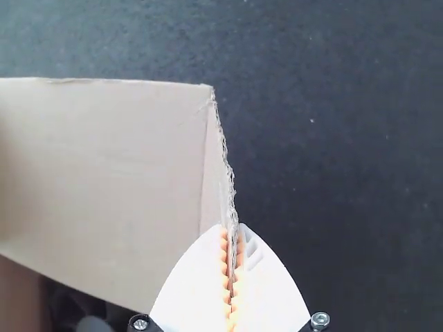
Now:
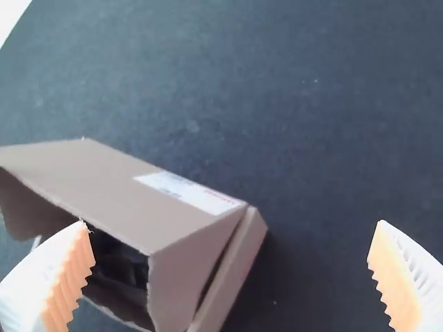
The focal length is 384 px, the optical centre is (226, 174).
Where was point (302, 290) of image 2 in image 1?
out of view
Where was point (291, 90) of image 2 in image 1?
[280, 134]
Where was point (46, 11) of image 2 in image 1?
out of view
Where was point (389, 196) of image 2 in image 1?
[408, 286]
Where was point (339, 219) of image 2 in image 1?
[344, 319]
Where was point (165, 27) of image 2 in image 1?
[102, 35]
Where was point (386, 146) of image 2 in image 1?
[411, 218]
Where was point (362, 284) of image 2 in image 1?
out of view
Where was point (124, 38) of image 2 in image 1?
[55, 54]
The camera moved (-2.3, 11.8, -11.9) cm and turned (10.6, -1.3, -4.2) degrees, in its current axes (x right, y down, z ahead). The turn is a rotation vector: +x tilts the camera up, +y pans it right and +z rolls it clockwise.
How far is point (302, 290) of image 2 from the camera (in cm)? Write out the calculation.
In image 1: out of view, so can't triangulate
Depth by eye ≈ 33.3 cm
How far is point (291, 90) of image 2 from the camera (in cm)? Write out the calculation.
In image 1: (280, 134)
Lens distortion: small
With the camera's turn undone = (280, 134) rotated by (-10.6, 1.3, 4.2) degrees = (289, 210)
Disparity in y = 210 − 90 = 120 px
Pixels from centre = 210 − 174 = 36 px
Depth = (focal length × move down − pixels from centre × move ahead) ÷ disparity = (384 × 11.8 − 36 × (-11.9)) ÷ 120 = (4531.2 − (-428.4)) ÷ 120 = 4959.6 ÷ 120 = 41.3 cm
